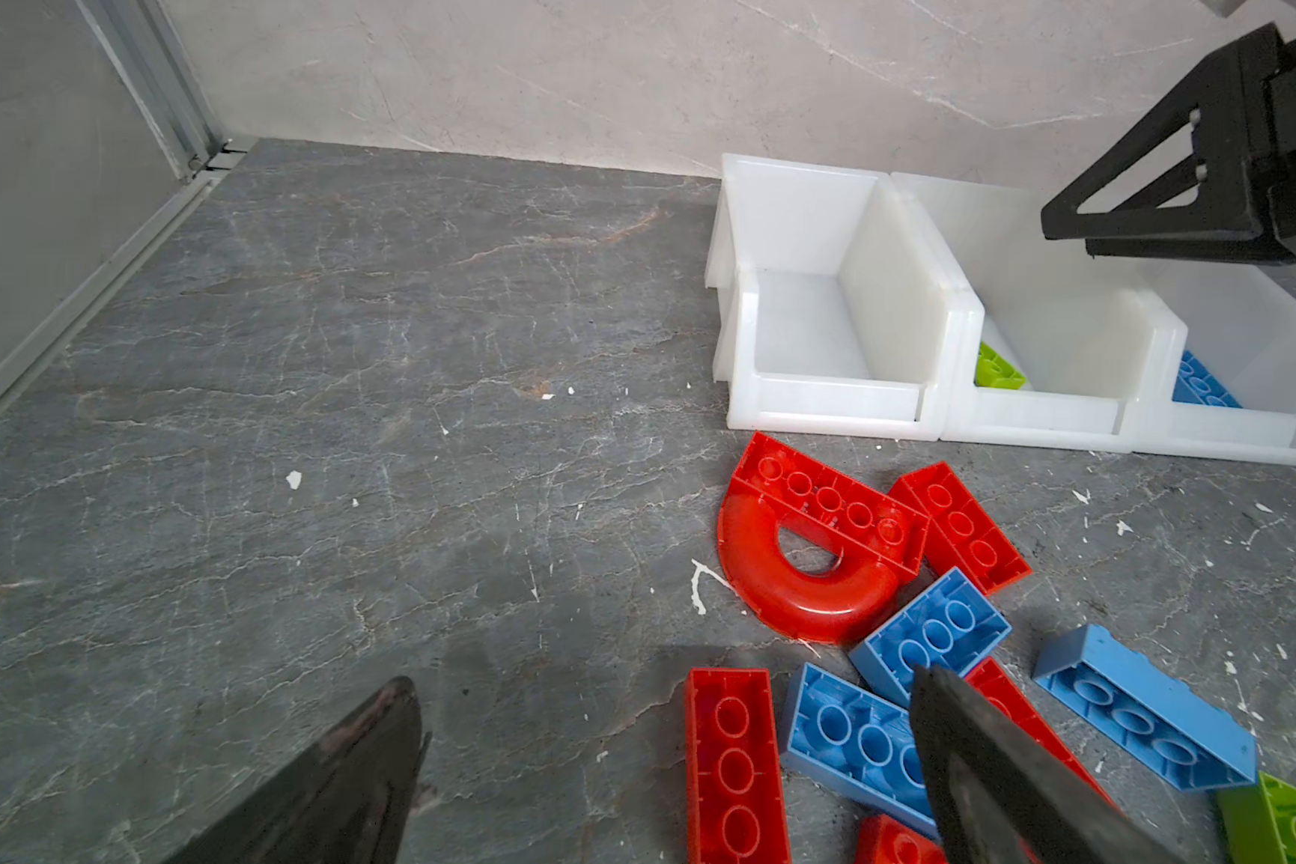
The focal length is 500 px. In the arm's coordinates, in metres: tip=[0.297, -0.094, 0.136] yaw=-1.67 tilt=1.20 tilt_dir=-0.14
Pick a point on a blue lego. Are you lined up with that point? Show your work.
Blue lego: pixel (1184, 737)
Going straight down, the gripper lands at: (630, 815)
Offset right in the image ≈ 0.220 m
Offset up in the image ≈ 0.021 m
Image right, in the arm's axes = (cos(yaw), sin(yaw)) = (cos(-1.67), sin(-1.67)) = (-0.099, -0.995)
Image up, in the arm's axes = (-sin(yaw), cos(yaw)) = (0.995, -0.099)
Move = offset right · image right + offset up · image up = 0.220 · (-0.099, -0.995) + 0.021 · (0.995, -0.099) = (-0.001, -0.221) m
New position = tip + move = (0.297, -0.094) + (-0.001, -0.221) = (0.296, -0.315) m
Length of the move = √((-0.001)² + (-0.221)²) = 0.221 m
Lined up (within 0.02 m)? 0.221 ≥ 0.02, so no
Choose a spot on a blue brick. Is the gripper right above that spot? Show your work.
Blue brick: pixel (845, 734)
Going straight down, the gripper lands at: (630, 815)
Offset right in the image ≈ 0.078 m
Offset up in the image ≈ 0.020 m
Image right, in the arm's axes = (cos(yaw), sin(yaw)) = (cos(-1.67), sin(-1.67)) = (-0.099, -0.995)
Image up, in the arm's axes = (-sin(yaw), cos(yaw)) = (0.995, -0.099)
Move = offset right · image right + offset up · image up = 0.078 · (-0.099, -0.995) + 0.020 · (0.995, -0.099) = (0.012, -0.080) m
New position = tip + move = (0.297, -0.094) + (0.012, -0.080) = (0.309, -0.174) m
Length of the move = √(0.012² + (-0.080)²) = 0.081 m
Lined up (within 0.02 m)? 0.081 ≥ 0.02, so no
